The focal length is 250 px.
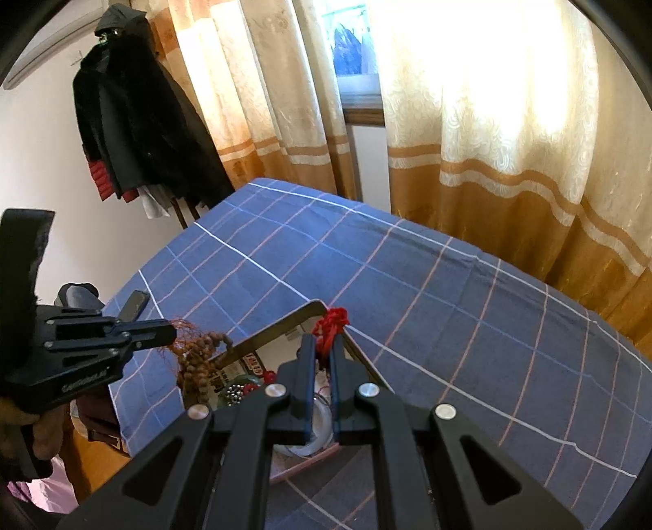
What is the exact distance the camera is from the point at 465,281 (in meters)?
0.292

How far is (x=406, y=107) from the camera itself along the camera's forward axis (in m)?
0.490

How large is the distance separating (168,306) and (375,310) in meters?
0.349

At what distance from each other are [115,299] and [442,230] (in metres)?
0.873

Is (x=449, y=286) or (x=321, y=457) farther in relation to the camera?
(x=449, y=286)

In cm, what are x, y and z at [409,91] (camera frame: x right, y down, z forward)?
(22.4, -46.0, 45.7)

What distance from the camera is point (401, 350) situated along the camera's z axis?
263mm

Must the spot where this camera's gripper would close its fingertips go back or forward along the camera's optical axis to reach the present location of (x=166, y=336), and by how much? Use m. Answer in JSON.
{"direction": "forward", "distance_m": 0.038}

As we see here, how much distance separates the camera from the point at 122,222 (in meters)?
1.046

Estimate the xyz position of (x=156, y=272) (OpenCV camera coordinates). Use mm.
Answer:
(-356, -12, 465)

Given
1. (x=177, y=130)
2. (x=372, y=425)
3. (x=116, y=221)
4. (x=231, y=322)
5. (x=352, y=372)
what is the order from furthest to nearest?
1. (x=116, y=221)
2. (x=177, y=130)
3. (x=231, y=322)
4. (x=352, y=372)
5. (x=372, y=425)

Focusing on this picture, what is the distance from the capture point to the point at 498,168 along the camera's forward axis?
42.5 cm

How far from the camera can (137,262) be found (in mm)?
1221

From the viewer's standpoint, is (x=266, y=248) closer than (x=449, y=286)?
No

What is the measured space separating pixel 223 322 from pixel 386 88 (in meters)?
0.621

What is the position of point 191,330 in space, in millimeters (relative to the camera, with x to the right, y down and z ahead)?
(-114, 47, 200)

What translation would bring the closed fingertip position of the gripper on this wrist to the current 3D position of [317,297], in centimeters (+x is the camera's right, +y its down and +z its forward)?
(-0.2, -1.1, 20.7)

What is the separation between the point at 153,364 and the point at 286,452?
9.93 inches

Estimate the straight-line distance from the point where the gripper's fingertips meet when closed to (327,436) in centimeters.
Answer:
14.2

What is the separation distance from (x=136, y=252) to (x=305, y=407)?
1568 mm

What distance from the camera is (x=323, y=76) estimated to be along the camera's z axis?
0.565 metres

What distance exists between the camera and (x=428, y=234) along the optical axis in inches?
14.17

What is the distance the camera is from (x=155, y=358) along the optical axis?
317 mm

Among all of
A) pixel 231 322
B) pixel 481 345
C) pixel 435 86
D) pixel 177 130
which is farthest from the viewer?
pixel 177 130

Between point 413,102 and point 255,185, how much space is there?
469 millimetres

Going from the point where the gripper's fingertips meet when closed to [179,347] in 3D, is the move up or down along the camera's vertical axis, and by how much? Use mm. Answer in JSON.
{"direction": "down", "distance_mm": 25}

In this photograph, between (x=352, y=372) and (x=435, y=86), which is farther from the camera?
(x=435, y=86)
